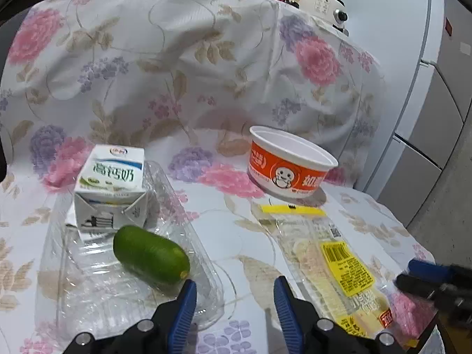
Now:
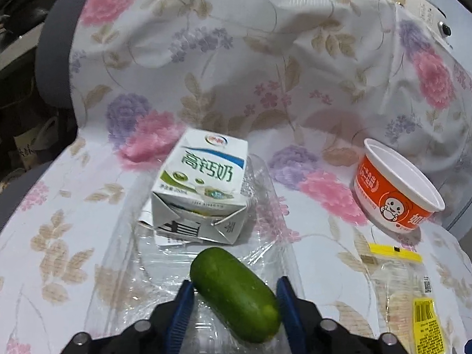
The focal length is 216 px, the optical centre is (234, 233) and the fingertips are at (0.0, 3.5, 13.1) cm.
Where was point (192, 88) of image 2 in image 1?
[98, 112]
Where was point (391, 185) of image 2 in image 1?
[277, 156]
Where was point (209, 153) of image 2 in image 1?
[113, 162]
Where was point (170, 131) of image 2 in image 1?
[83, 153]
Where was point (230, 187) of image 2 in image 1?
[133, 184]
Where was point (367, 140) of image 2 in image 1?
[252, 127]
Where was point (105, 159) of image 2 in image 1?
[33, 189]
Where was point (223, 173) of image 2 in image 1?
[126, 176]
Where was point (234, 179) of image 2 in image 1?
[136, 179]
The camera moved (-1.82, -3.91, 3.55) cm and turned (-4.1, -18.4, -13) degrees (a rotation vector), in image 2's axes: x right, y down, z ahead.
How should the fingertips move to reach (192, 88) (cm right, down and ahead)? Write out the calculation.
Match in image 1: (98, 112)
Lens distortion: too large to triangulate
Estimated depth ≈ 20.8 cm
Right of the camera ≈ -4.8 cm
Down from the camera ≈ -16.9 cm
From the fingertips = (right, down, depth) − fingertips = (-4.8, -16.9, 20.8) − (0.0, 3.5, 13.1) = (-4.8, -20.4, 7.7) cm
Would the fingertips close on that exact spot? no
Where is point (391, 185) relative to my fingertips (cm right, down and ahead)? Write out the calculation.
Match in image 1: (277, 156)
Lens distortion: too large to triangulate
Estimated depth ≈ 18.8 cm
Right of the camera ≈ 17.5 cm
Down from the camera ≈ -5.3 cm
From the fingertips = (right, down, depth) − fingertips = (17.5, -5.3, 18.8) − (0.0, 3.5, 13.1) = (17.5, -8.8, 5.7) cm
Would the fingertips close on that exact spot? no
